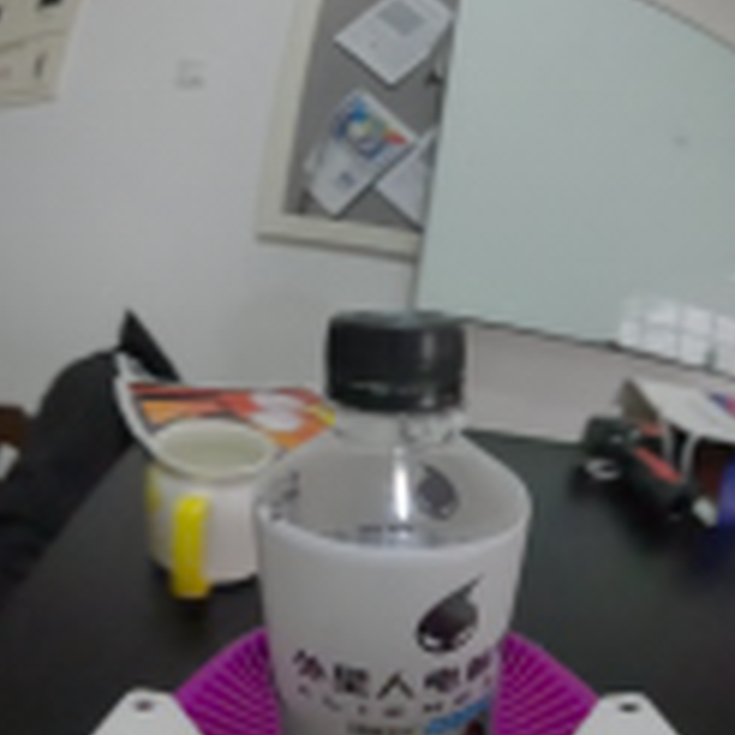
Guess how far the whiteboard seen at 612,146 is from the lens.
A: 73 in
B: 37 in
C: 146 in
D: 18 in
B: 37 in
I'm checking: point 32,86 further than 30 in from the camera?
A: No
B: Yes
B: Yes
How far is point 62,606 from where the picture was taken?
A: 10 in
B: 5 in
A: 10 in
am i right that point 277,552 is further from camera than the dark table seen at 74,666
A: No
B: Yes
A: No
